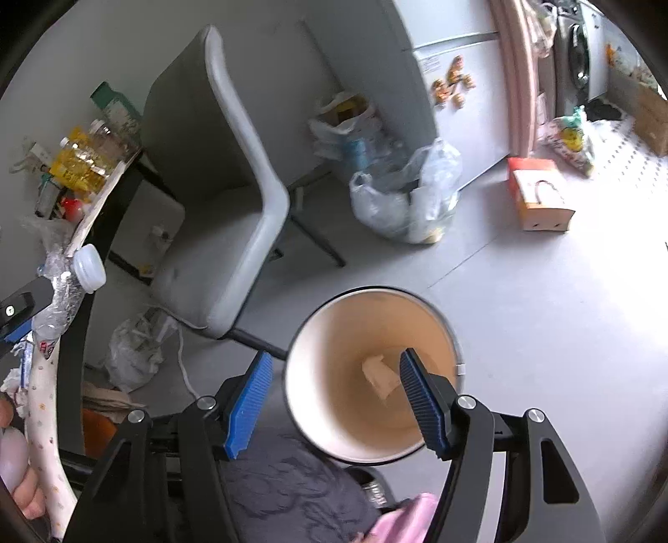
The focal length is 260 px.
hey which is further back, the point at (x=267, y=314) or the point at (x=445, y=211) The point at (x=267, y=314), it's more distant.
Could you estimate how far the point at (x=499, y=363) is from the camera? 58.0 cm.
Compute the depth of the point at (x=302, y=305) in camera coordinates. Looks like 91.9 cm.
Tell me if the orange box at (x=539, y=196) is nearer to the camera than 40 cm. No.
